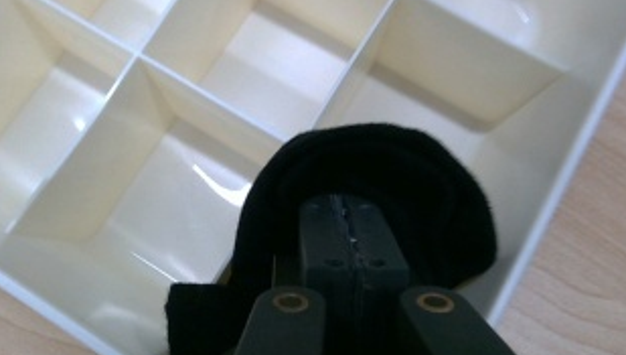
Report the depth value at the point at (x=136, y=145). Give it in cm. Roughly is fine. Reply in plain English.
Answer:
The estimated depth of the point at (x=136, y=145) from the camera is 16 cm.
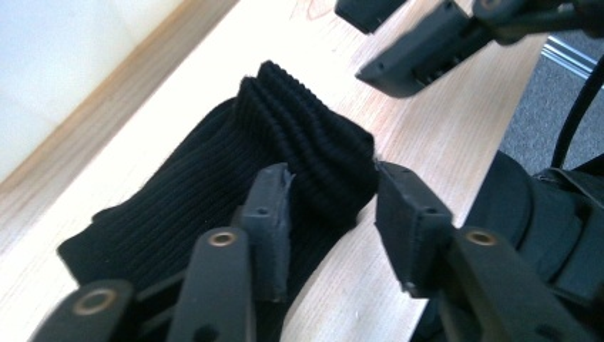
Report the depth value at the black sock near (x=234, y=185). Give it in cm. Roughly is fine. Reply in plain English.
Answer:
The estimated depth of the black sock near (x=234, y=185) from the camera is 12 cm.
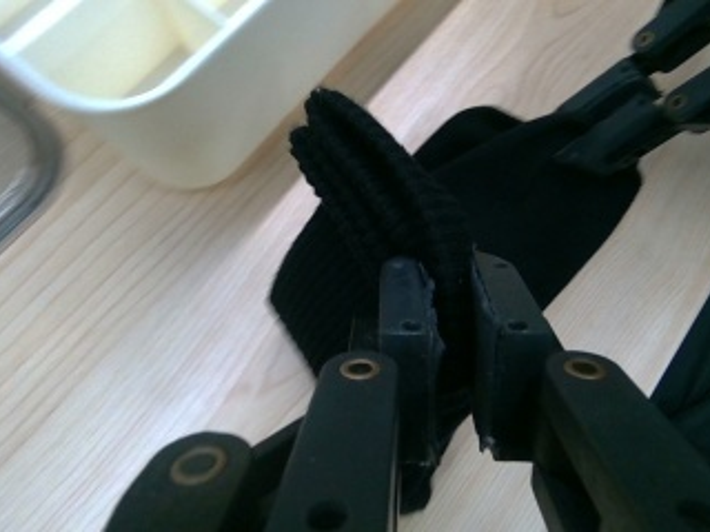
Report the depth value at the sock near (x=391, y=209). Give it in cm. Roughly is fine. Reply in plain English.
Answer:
The estimated depth of the sock near (x=391, y=209) from the camera is 10 cm.
